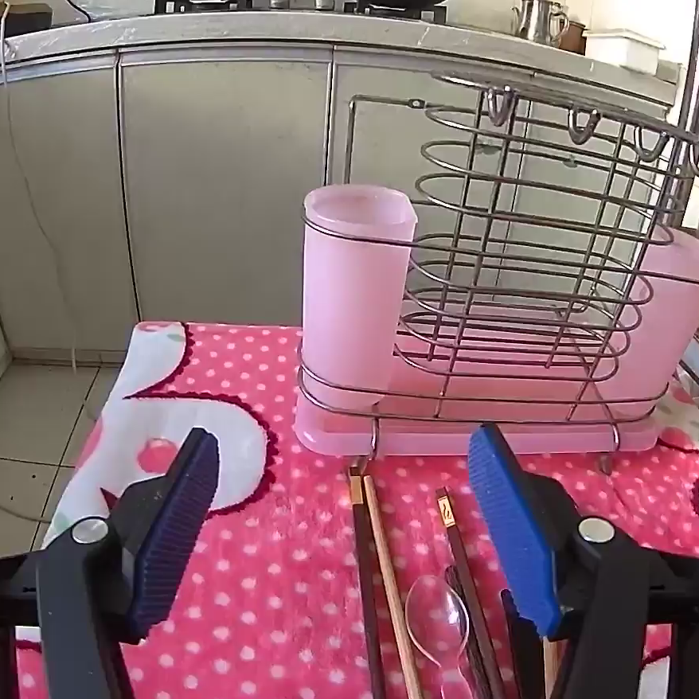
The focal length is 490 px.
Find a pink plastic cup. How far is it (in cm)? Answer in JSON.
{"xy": [352, 279], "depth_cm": 25.1}
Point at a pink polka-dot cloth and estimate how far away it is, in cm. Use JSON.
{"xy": [251, 689], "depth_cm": 17.6}
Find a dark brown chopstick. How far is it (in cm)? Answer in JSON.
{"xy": [365, 548], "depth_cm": 25.2}
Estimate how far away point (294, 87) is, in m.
0.804
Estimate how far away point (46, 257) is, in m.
0.900
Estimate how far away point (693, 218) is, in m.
0.508
